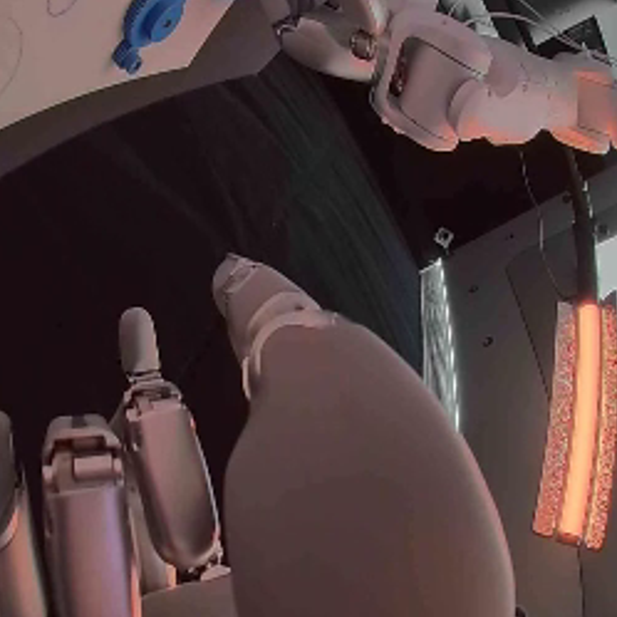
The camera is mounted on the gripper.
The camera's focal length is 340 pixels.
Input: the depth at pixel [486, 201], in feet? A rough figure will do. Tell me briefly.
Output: About 9 feet.
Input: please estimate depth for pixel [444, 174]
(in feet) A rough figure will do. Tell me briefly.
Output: 9 feet from the camera.
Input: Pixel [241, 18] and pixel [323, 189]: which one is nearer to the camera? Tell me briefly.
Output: Pixel [241, 18] is closer.
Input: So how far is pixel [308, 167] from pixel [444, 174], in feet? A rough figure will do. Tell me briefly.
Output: About 5 feet, straight-line.
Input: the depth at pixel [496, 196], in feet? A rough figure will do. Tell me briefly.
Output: 9 feet or so.
